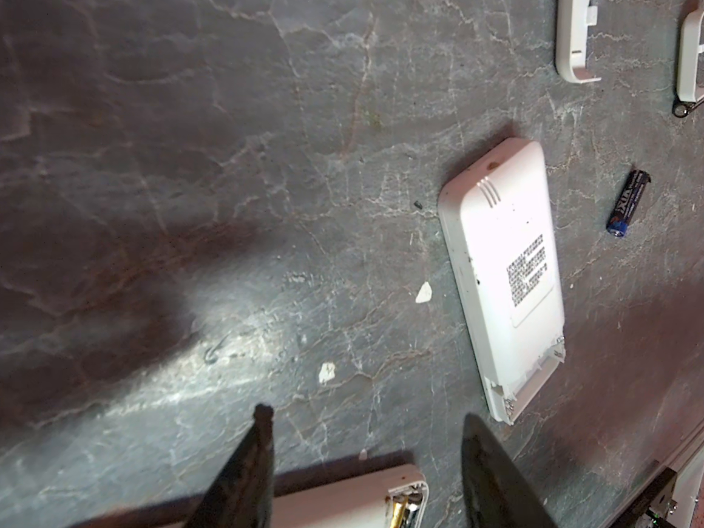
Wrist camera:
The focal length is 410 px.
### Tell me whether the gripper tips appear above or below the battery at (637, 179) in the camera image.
Below.

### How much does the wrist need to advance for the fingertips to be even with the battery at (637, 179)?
About 0.175 m.

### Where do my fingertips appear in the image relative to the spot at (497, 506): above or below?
Above.

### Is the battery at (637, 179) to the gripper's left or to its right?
Right.

